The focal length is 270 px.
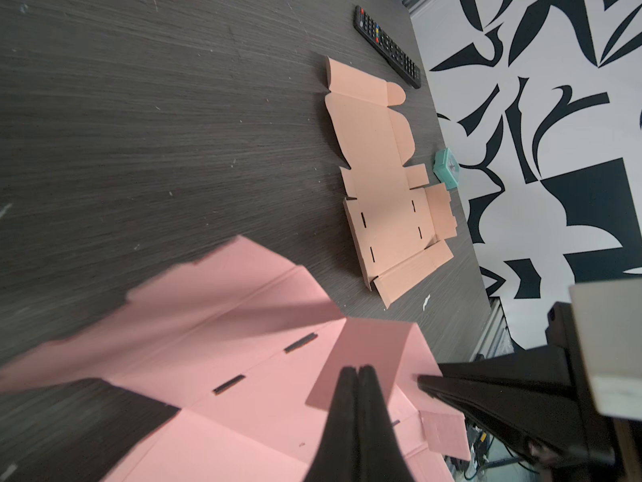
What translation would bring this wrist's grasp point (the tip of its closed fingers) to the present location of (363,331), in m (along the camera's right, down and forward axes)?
(0.010, -0.007, 0.034)

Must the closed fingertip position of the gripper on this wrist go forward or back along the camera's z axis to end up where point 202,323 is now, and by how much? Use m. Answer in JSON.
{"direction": "forward", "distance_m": 0.033}

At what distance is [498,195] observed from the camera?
1.962ft

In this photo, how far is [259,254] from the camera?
0.393 ft

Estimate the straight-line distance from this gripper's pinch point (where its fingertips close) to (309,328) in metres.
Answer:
0.05

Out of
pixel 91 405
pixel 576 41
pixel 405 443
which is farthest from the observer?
pixel 576 41

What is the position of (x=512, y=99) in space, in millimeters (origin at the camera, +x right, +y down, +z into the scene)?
(423, -291, 532)

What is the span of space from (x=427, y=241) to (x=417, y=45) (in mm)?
448

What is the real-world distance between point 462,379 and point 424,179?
1.210 ft

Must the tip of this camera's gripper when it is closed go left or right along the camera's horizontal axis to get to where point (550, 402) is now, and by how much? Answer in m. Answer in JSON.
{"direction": "right", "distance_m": 0.098}

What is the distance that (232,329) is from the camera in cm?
13.3

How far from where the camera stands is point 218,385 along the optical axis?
6.42 inches

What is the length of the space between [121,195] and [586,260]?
770 mm

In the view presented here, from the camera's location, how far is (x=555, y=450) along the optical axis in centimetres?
11.2

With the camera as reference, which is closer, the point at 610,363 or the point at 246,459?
the point at 610,363

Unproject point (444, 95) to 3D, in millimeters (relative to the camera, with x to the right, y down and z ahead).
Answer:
(312, -342, 631)

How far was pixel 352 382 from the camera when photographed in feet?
0.28

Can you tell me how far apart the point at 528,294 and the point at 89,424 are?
2.534ft

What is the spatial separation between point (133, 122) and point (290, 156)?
134 mm

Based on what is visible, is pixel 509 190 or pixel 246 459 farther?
pixel 509 190

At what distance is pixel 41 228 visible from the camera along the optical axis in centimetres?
17.4

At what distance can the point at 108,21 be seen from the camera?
20.9cm

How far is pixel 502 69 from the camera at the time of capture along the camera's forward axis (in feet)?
1.75

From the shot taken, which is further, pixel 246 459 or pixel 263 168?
pixel 263 168

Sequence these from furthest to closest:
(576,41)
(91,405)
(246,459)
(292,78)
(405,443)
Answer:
(576,41) → (292,78) → (405,443) → (246,459) → (91,405)

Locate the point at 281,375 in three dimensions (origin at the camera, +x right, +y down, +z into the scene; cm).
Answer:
(-2.2, 7.3, 16.3)

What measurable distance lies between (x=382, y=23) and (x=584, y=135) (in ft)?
1.47
